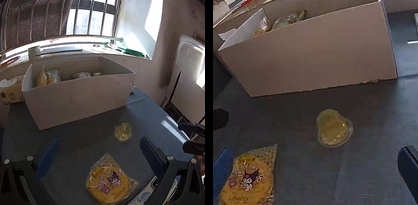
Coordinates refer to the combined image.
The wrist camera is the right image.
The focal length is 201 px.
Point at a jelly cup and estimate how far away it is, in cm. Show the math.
Position in the image: (334, 128)
Opposite edges: (333, 109), (336, 147)
Apparent size = sqrt((336 - 333)^2 + (147 - 109)^2) = 38 px
Real size: about 4.7 cm
Distance = focal length * real size / apparent size = 201 * 4.7 / 38 = 24.9 cm
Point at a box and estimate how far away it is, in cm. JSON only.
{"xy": [317, 58], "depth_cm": 28.8}
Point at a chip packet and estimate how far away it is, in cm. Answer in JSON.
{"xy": [249, 183], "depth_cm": 21.7}
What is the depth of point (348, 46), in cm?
26.2
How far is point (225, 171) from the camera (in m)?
0.097
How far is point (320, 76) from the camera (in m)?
0.312
